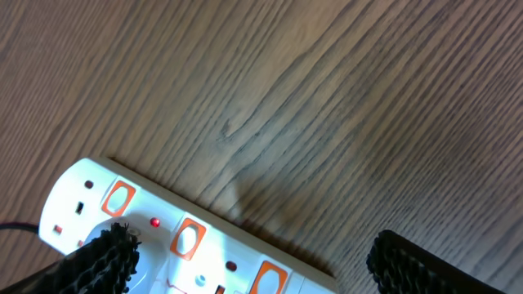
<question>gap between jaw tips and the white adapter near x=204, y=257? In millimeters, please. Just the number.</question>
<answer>75</answer>
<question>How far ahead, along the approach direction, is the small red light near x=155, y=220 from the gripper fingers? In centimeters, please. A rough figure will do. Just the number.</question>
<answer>6</answer>
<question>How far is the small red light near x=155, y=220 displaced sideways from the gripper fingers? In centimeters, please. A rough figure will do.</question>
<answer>left by 6</answer>
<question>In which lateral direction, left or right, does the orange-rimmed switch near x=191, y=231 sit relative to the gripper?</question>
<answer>left</answer>
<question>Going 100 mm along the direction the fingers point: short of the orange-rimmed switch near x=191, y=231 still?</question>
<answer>No</answer>
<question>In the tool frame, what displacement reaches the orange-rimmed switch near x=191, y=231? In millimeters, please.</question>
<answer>left by 41; down by 43; forward by 52</answer>
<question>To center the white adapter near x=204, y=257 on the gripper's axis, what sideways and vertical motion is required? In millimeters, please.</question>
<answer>left by 32; down by 53</answer>
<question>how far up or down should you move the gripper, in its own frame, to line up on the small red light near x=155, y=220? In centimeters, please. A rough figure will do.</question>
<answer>down by 4</answer>
